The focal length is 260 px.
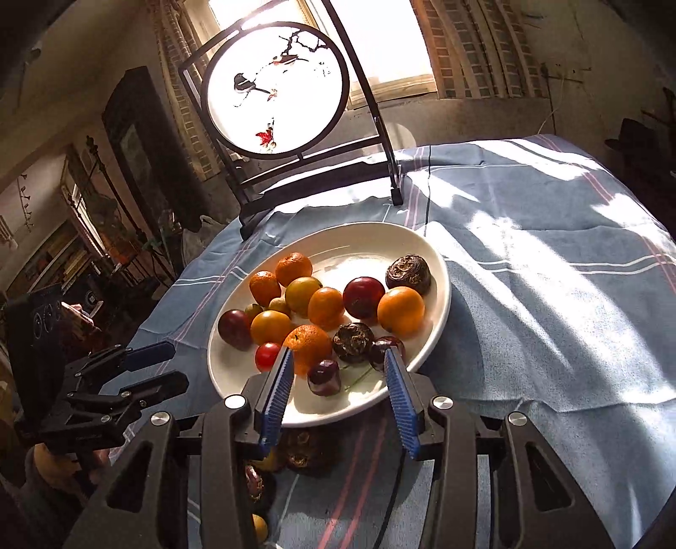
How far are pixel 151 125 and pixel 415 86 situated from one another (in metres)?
1.528

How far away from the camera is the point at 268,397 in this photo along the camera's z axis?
0.274ft

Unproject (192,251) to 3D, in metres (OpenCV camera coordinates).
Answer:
(-0.769, -0.188, 1.202)

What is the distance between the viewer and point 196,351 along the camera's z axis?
0.311m

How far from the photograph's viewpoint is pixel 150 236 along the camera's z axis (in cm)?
169.0

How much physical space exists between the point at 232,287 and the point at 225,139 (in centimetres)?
32.7

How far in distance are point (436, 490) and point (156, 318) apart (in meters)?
0.540

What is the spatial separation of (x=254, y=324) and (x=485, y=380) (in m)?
0.210

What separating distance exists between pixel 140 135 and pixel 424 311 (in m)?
1.846

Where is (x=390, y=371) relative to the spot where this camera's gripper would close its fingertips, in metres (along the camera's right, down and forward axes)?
(0.021, 0.000, -0.021)

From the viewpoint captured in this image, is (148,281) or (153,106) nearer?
(153,106)

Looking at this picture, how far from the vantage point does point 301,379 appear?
0.217 metres

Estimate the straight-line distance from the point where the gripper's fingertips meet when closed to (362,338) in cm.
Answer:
7.7

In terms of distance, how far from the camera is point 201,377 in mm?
262

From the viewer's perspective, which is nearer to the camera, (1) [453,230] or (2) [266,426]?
(2) [266,426]

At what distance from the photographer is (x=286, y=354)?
114 millimetres

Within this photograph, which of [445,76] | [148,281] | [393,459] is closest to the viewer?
[393,459]

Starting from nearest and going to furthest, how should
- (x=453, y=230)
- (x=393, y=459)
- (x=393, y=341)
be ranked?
(x=393, y=459)
(x=393, y=341)
(x=453, y=230)

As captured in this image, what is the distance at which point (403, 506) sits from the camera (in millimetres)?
117

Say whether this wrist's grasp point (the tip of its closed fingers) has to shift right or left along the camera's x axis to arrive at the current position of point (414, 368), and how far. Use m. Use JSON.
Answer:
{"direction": "right", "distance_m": 0.047}

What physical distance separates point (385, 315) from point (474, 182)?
0.340 metres

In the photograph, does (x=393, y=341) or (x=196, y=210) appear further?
(x=196, y=210)

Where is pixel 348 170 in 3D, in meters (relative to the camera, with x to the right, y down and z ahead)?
(0.017, -0.231, 0.476)

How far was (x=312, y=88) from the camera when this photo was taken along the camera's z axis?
37.5 cm

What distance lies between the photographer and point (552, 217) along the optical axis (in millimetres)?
251

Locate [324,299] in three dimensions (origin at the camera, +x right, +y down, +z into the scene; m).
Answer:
(-0.014, 0.011, 0.239)

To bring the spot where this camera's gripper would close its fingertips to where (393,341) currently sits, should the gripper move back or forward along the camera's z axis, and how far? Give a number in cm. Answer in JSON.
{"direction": "forward", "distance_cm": 5.9}
